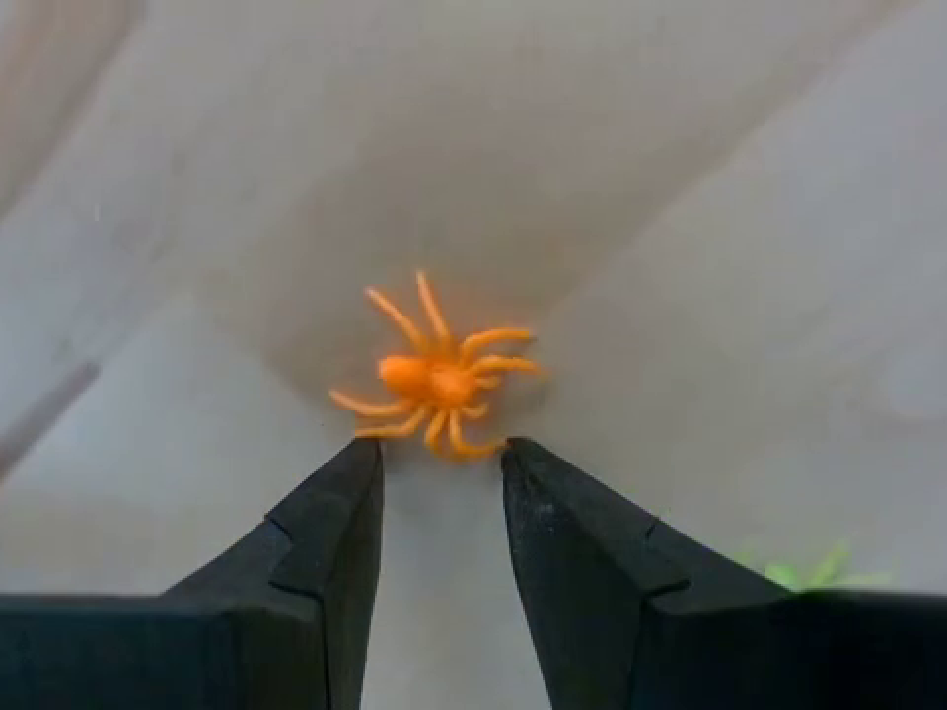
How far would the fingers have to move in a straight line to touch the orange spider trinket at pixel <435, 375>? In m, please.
The straight-line distance between the gripper tips and the orange spider trinket at pixel <435, 375> is 0.018 m.
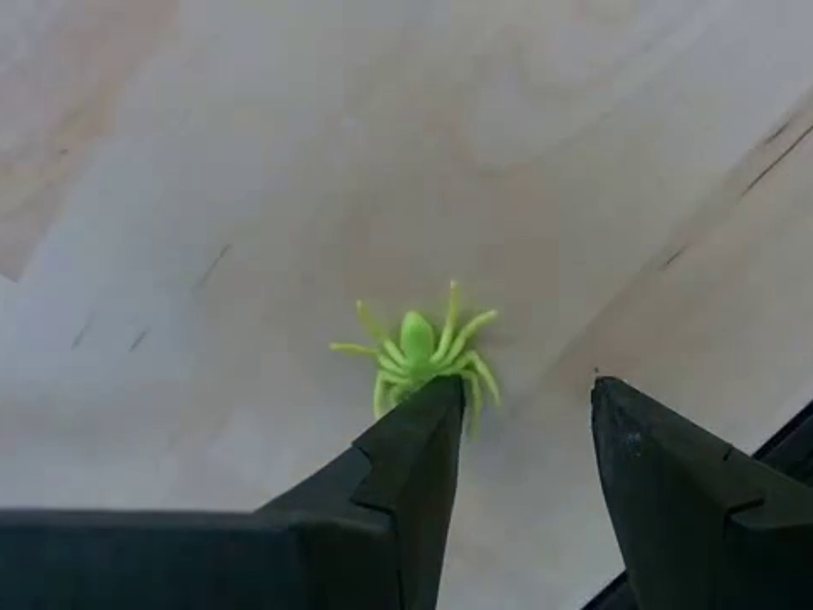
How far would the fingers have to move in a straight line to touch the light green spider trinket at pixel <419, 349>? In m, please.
The straight-line distance between the gripper tips and the light green spider trinket at pixel <419, 349> is 0.025 m.
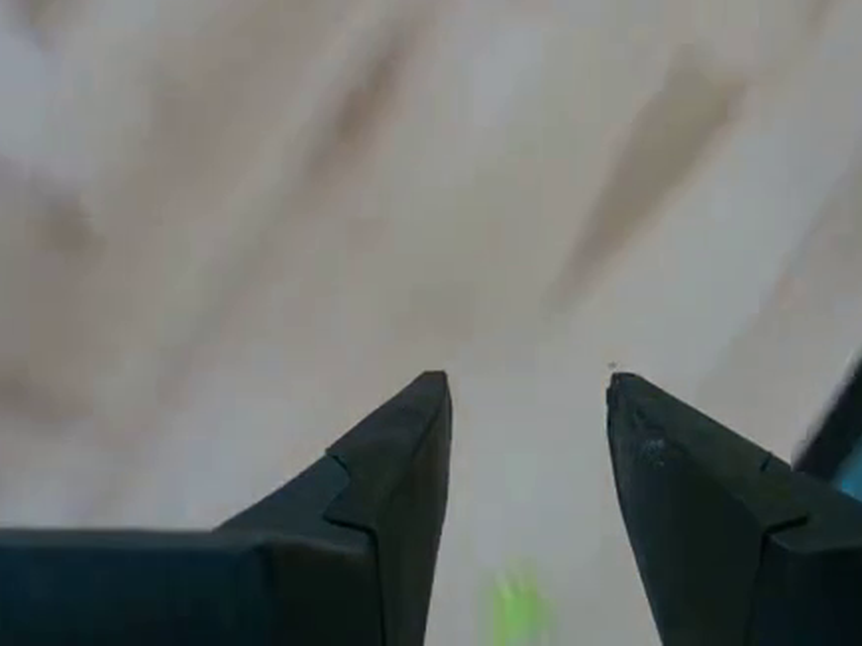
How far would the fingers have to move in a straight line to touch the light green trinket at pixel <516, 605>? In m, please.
The straight-line distance between the gripper tips and the light green trinket at pixel <516, 605> is 0.176 m.
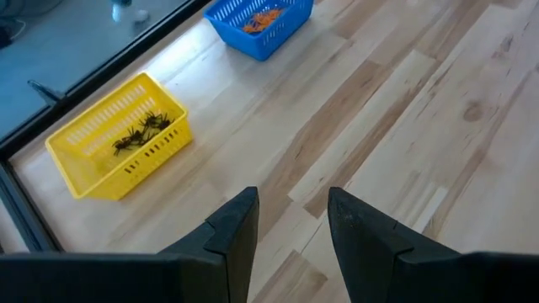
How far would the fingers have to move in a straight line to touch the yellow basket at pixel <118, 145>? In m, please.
The straight-line distance between the gripper tips and the yellow basket at pixel <118, 145> is 0.352 m.
